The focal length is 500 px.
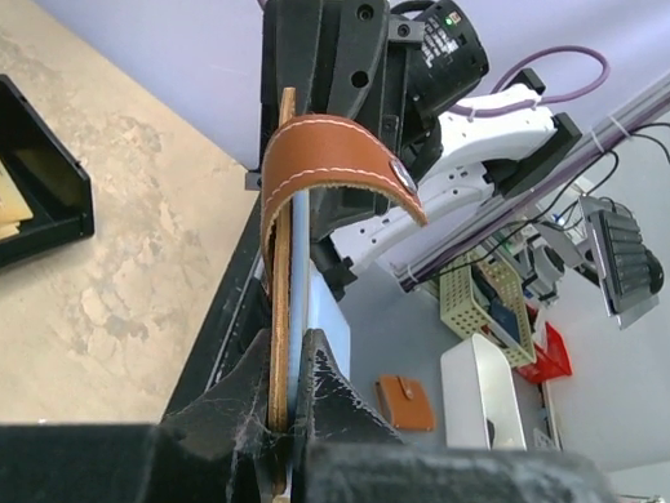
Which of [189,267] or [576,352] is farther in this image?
[576,352]

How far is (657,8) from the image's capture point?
2.242 feet

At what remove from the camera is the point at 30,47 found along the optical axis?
2.184 ft

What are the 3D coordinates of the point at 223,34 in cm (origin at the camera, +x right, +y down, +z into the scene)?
(-17.0, -33.3, 76.5)

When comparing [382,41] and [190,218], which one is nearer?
[382,41]

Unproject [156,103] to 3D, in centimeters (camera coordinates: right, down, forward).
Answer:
(-28.1, -23.3, 78.6)

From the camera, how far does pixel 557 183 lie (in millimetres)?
798

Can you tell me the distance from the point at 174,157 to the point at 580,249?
0.707 metres

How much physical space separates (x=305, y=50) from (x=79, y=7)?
28.45 inches

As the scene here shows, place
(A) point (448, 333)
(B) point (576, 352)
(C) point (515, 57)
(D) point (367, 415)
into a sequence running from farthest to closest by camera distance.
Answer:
(B) point (576, 352) > (A) point (448, 333) > (C) point (515, 57) > (D) point (367, 415)

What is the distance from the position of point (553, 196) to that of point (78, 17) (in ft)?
2.685

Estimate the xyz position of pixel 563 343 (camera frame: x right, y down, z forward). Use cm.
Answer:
(145.6, 58.9, 321.2)

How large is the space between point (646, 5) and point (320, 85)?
0.677 m

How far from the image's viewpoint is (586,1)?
27.06 inches

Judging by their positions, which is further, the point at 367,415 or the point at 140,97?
the point at 140,97

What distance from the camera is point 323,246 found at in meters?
0.603

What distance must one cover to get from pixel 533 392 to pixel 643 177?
1.407 metres

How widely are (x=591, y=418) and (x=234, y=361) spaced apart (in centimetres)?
277.4

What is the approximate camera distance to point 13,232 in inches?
19.38

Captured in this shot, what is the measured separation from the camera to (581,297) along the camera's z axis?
3343mm

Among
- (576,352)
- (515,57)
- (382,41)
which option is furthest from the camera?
(576,352)

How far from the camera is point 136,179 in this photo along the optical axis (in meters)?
0.664

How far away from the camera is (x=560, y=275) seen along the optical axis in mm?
1494
